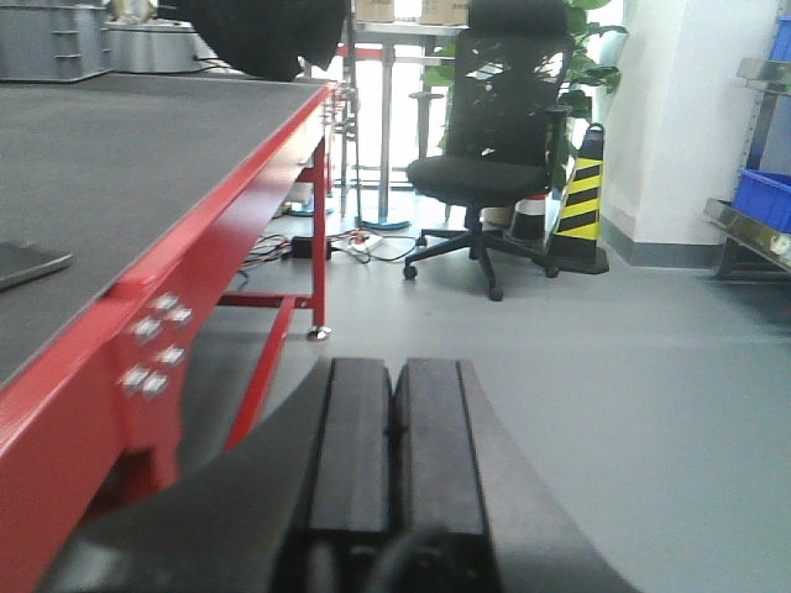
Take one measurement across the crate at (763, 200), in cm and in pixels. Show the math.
Real size: about 16.5 cm
Edges: (761, 219), (767, 173)
Size in pixels = sqrt((767 - 761)^2 + (219 - 173)^2) = 46 px
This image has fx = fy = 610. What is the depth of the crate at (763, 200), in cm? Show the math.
Distance = focal length * real size / size in pixels = 610 * 16.5 / 46 = 218.8 cm
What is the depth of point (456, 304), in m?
2.273
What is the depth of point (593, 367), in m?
1.877
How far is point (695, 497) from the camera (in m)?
1.365
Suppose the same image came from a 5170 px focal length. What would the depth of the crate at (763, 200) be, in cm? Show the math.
Distance = focal length * real size / size in pixels = 5170 * 16.5 / 46 = 1854.5 cm
